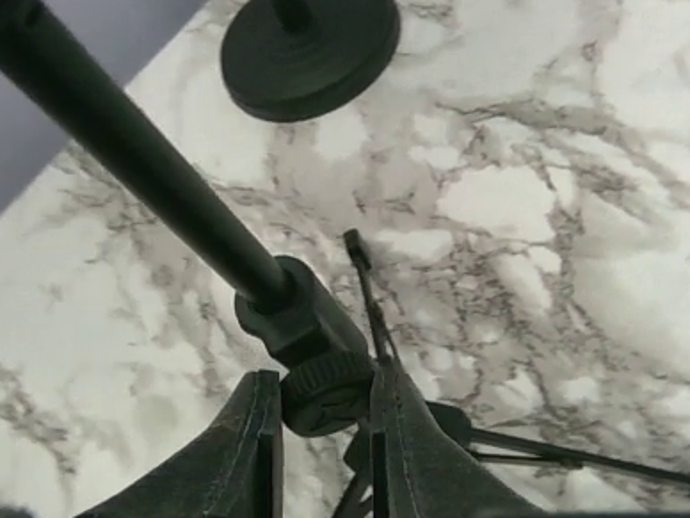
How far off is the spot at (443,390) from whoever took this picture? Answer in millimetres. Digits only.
292
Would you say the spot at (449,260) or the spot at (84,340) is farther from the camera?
spot at (84,340)
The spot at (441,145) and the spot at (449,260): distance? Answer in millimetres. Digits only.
67
